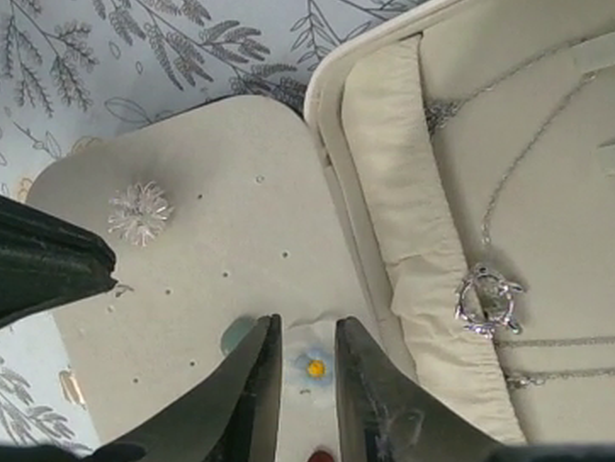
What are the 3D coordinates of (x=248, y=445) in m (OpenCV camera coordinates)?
(-0.007, 0.026, 0.080)

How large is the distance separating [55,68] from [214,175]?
0.363ft

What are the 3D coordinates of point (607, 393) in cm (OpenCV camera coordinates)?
(8.4, 4.5, 18.4)

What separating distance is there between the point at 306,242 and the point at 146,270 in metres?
0.053

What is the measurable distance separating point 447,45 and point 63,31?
16.5 cm

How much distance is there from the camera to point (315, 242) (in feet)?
0.691

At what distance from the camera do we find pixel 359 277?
211mm

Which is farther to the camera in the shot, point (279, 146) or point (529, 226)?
point (279, 146)

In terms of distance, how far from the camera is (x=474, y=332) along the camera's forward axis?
0.201m

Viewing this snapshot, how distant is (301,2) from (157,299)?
0.370ft

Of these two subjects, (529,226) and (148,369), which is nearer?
(529,226)

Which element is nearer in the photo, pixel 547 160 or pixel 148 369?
pixel 547 160

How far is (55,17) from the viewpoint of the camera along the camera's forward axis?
0.272 metres

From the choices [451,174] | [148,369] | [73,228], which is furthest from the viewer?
[148,369]

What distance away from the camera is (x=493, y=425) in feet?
0.670

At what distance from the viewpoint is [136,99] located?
0.265 meters

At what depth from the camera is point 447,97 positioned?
19.3cm

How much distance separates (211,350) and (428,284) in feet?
0.241

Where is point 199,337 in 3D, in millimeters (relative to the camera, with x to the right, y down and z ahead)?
(-35, 35, 217)

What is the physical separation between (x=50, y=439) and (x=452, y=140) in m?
0.245

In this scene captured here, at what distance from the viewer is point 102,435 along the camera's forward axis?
22.5cm

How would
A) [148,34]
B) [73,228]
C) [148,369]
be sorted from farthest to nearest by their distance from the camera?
[148,34] > [148,369] > [73,228]

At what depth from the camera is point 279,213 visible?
0.692ft
